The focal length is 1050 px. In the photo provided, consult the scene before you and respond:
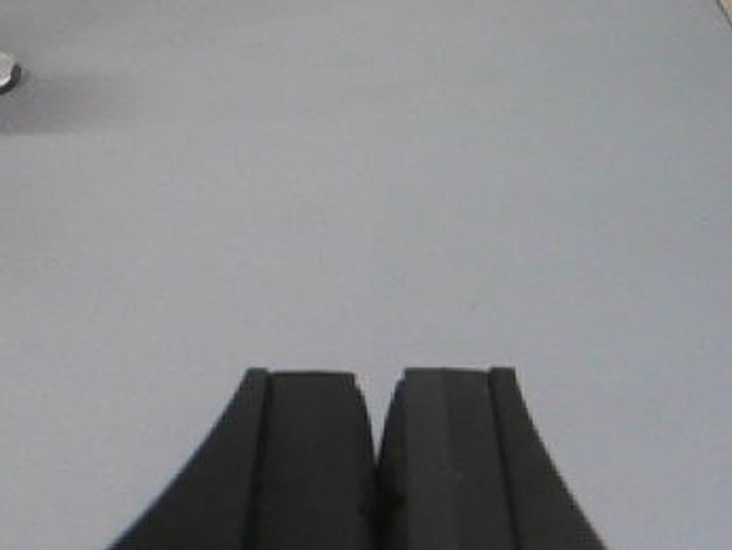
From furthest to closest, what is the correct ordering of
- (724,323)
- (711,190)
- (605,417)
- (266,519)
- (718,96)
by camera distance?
(718,96), (711,190), (724,323), (605,417), (266,519)

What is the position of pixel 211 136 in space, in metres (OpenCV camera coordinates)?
(-0.265, -0.236, 1.781)

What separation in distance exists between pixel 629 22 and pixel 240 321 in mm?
1015

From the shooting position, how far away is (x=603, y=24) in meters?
1.966

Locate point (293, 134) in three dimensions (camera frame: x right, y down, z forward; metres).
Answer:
(-0.123, -0.238, 1.767)

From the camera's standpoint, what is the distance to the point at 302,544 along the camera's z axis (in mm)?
112

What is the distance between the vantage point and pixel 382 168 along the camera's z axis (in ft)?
5.489

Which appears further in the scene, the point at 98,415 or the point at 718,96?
the point at 718,96

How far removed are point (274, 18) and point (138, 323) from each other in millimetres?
877

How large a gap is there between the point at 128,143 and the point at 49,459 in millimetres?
673

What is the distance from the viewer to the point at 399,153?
1.701 metres

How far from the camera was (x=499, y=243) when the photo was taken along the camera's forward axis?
1.514 metres

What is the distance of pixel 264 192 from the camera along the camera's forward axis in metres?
1.653

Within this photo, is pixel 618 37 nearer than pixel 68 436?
No

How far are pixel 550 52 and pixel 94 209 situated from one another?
2.835ft

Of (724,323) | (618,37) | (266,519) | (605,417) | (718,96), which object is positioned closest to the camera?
(266,519)

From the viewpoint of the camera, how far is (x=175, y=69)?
1962mm

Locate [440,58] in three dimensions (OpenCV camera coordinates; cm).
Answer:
(13.8, -40.3, 192.1)

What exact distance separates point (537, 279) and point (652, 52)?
0.657 metres

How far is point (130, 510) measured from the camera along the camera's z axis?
1.215 meters

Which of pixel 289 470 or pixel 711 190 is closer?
pixel 289 470

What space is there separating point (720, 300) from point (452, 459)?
1353mm

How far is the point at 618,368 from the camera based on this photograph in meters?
1.316
